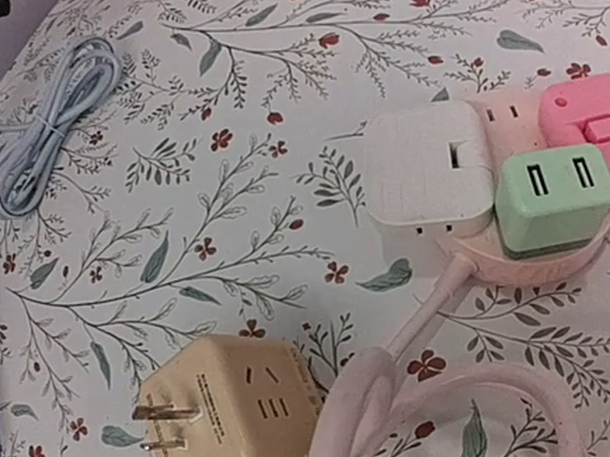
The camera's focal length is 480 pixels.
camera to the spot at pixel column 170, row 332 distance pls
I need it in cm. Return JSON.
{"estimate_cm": 26.4}
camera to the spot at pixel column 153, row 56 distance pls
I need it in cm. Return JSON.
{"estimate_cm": 39.0}
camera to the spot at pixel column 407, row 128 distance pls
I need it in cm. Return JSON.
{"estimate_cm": 21.8}
